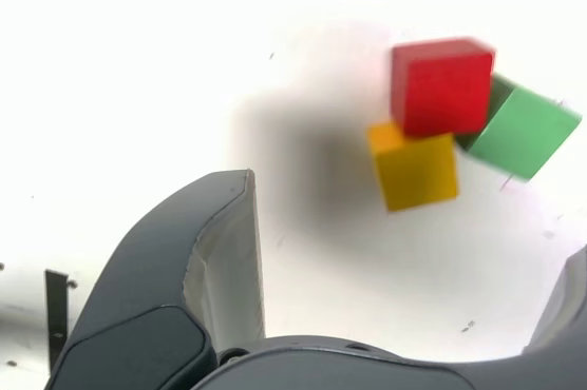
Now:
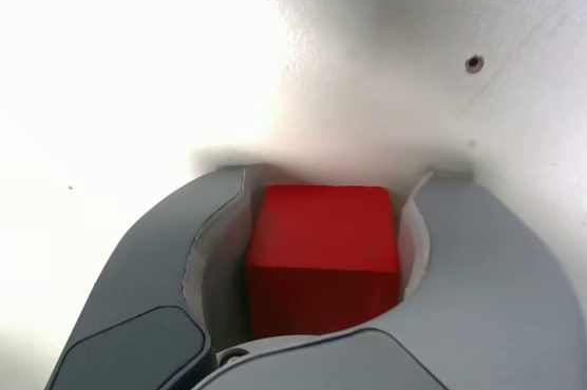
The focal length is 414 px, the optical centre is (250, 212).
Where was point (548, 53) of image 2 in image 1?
out of view
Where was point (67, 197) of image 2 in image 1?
[267, 63]
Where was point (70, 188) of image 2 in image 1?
[271, 55]
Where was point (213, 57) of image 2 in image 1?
out of view
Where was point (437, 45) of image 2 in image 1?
out of view
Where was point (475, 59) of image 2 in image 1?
out of view
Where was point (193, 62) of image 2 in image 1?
out of view
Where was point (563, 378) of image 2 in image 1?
out of view
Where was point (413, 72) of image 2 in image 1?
out of view
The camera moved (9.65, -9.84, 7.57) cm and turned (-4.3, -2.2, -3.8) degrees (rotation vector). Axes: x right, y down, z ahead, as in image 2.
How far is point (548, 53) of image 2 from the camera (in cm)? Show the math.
Match in image 1: out of view, so can't triangulate
Depth by eye ≈ 10.2 cm
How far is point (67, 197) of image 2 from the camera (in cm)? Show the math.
Match in image 1: (267, 63)
Lens distortion: small
Without the rotation = (267, 63) rotated by (4.3, 2.2, 3.8) degrees = (295, 28)
Shift in x = 295 − 67 = 228 px
Pixels from centre = 295 − 250 = 45 px
Depth = (focal length × move right − pixels from centre × move ahead) ÷ shift = (414 × 9.65 − 45 × 7.57) ÷ 228 = (3995.1 − 340.65) ÷ 228 = 3654.45 ÷ 228 = 16.0 cm
